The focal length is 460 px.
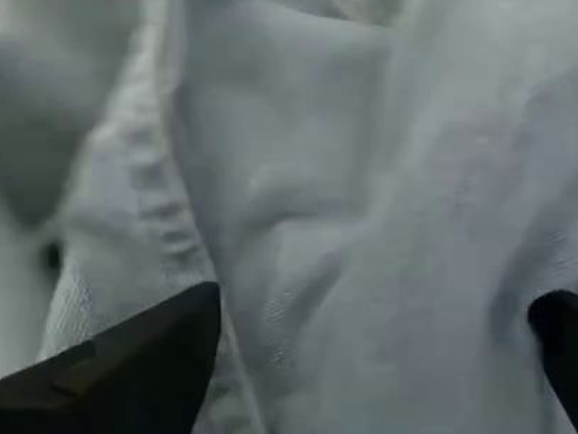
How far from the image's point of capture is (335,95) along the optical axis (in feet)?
0.410

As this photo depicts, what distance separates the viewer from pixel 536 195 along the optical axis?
9.6cm

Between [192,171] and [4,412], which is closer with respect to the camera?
[4,412]

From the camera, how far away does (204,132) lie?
127 millimetres

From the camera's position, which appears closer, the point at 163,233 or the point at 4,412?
the point at 4,412

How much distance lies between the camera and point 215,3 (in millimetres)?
136

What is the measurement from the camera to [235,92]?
0.131 metres

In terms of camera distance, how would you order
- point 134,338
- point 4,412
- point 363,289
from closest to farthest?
point 4,412, point 134,338, point 363,289

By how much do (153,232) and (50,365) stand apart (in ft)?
0.156

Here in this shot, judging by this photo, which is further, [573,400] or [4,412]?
[573,400]

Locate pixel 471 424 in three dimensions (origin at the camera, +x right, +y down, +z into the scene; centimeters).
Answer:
(4.0, 4.6, 9.5)

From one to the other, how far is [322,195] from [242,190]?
0.021 meters

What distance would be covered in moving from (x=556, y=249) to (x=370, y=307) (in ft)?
0.144

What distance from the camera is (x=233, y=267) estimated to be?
0.115 m

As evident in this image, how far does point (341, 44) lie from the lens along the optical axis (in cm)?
12.7

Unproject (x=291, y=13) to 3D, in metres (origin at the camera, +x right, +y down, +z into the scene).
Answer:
(0.001, -0.059, 0.134)

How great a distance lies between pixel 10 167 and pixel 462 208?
0.124 m

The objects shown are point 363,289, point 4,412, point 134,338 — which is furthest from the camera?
point 363,289

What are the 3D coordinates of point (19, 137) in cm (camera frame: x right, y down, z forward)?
(-7.6, -2.2, 13.8)

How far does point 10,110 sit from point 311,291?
0.327ft

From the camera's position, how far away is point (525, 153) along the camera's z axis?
3.85 inches

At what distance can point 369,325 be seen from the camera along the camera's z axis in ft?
0.333

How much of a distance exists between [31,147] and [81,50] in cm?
3.2
